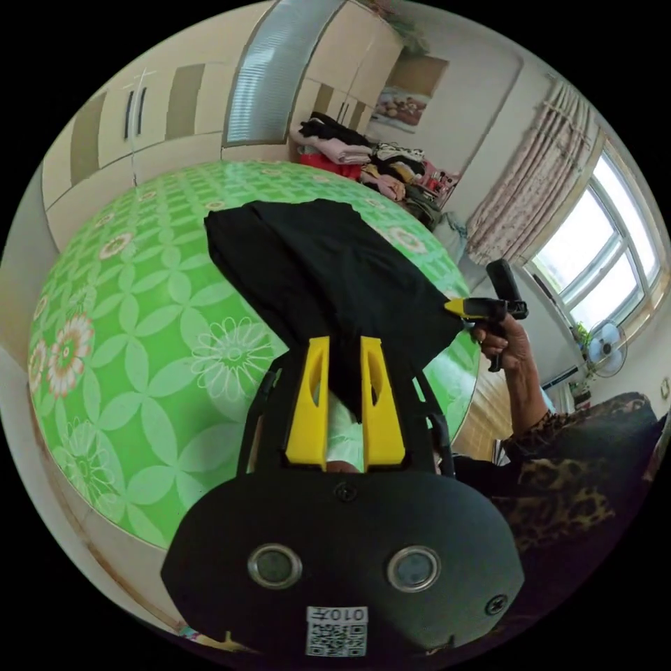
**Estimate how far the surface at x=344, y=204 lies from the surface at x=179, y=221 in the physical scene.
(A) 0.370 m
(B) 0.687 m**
(A) 0.370 m

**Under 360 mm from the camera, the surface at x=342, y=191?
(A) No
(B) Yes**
(A) No

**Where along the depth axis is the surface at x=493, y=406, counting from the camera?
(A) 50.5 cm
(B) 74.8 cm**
(B) 74.8 cm

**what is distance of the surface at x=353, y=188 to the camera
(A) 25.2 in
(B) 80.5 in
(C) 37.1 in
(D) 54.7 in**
(A) 25.2 in

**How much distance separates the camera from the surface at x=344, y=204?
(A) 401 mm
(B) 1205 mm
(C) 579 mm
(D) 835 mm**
(A) 401 mm

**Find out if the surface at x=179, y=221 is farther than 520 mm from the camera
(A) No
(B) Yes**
(A) No

